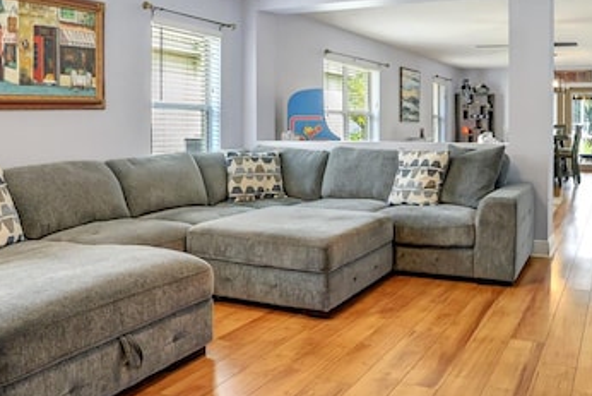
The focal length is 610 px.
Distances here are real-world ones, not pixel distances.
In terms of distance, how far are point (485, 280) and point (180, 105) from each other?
295 cm

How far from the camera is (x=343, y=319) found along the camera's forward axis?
3.29 metres

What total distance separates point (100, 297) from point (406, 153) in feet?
9.63

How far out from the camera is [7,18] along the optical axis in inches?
152

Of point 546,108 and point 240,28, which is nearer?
point 546,108

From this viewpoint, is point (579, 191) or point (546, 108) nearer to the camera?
point (546, 108)

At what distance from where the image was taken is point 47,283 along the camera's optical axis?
2.27m

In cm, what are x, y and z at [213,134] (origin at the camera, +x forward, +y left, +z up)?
(576, 76, 60)

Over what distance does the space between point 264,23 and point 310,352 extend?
3992 millimetres

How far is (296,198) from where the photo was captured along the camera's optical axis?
511 centimetres

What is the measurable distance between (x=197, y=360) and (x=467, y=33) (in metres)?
6.65

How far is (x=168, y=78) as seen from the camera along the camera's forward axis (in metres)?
5.18

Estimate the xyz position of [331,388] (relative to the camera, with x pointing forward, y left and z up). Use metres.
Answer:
(2.46, -0.15, -0.75)

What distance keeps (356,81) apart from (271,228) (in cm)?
550

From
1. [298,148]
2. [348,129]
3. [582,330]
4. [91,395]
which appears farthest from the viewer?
[348,129]

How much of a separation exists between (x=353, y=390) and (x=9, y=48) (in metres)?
2.98

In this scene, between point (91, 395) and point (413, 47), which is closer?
point (91, 395)

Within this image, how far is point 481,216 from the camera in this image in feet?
12.7

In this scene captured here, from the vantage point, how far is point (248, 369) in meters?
2.68

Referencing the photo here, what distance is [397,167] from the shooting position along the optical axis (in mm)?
4760

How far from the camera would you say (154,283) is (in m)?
2.50

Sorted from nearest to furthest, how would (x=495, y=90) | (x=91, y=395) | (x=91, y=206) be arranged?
(x=91, y=395)
(x=91, y=206)
(x=495, y=90)

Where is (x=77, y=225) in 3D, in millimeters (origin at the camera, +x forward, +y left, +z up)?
(3780, 1287, -156)
